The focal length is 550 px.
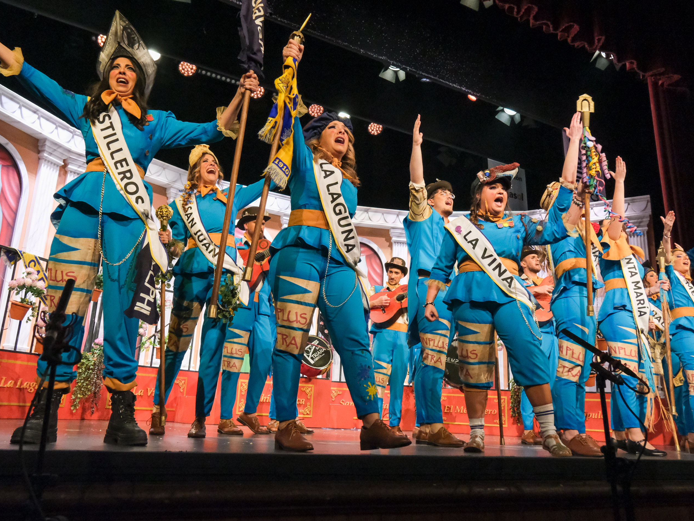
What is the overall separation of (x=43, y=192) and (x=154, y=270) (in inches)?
296

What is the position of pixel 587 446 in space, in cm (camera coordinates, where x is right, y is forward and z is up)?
(140, 318, -108)

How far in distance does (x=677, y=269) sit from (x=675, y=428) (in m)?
1.75

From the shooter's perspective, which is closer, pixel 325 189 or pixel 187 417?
pixel 325 189

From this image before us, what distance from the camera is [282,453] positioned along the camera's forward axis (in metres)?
2.05

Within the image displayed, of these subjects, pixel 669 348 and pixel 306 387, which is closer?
pixel 669 348

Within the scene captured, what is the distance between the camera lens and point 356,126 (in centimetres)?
1173

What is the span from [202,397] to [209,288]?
2.51 ft

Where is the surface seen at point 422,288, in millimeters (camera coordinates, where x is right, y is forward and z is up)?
(618, 4504, -231)

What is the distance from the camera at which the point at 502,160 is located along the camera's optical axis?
29.9 feet

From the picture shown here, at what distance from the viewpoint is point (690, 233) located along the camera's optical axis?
7.25 metres

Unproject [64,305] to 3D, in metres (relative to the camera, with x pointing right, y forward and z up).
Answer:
(-0.89, 1.77, -0.14)

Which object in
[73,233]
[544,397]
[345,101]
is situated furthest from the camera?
[345,101]

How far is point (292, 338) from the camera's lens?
2837mm

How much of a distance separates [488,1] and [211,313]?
5.26 m

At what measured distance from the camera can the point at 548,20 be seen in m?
5.64

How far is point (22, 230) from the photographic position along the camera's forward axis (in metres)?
9.93

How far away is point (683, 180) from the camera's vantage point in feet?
24.0

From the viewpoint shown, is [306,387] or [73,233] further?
[306,387]

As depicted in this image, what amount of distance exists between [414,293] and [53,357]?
126 inches

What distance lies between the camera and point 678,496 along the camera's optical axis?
8.93ft

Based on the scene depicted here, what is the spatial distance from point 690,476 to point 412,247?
2.54m

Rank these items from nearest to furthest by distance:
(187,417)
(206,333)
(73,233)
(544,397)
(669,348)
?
(73,233) → (544,397) → (206,333) → (669,348) → (187,417)
